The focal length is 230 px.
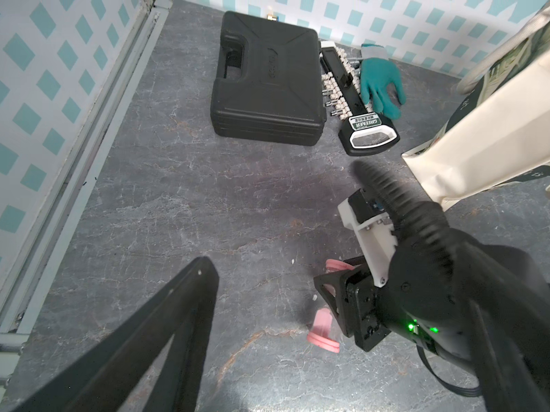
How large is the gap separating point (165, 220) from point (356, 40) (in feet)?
1.808

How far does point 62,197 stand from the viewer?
14.73 inches

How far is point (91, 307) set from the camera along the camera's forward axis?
1.003 feet

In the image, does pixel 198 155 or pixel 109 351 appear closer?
pixel 109 351

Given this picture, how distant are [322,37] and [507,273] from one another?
1.987 feet

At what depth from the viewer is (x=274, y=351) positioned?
1.057 ft

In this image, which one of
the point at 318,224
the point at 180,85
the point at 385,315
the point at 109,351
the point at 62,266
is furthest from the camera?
the point at 180,85

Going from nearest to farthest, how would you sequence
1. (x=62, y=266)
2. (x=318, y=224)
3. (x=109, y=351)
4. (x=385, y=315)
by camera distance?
(x=109, y=351)
(x=385, y=315)
(x=62, y=266)
(x=318, y=224)

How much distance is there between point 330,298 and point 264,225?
0.191m

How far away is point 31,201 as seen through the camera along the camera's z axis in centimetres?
39.1

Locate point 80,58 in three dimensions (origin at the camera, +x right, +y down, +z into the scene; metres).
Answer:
(-0.336, -0.241, 0.426)

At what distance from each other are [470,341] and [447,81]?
2.320 ft

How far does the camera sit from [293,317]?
1.146 ft

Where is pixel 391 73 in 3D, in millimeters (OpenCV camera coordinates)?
(269, -286, 501)

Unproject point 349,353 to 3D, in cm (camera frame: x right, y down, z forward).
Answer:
(11.1, 20.4, 33.8)

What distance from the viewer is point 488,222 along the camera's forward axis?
0.424 meters

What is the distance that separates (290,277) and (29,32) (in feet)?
1.610

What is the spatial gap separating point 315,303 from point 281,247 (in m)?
0.101

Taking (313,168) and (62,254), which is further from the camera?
(313,168)

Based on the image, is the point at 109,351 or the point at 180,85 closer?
the point at 109,351

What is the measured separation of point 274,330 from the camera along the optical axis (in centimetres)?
33.5

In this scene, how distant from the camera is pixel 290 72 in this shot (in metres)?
0.430

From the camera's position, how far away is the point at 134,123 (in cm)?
45.4
